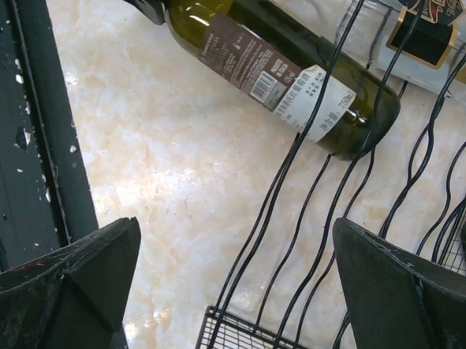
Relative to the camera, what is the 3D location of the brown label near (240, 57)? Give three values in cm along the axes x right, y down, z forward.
(-0.1, -9.6, 26.8)
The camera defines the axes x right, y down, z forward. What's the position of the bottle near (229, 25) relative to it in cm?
(-1.0, -11.9, 26.1)
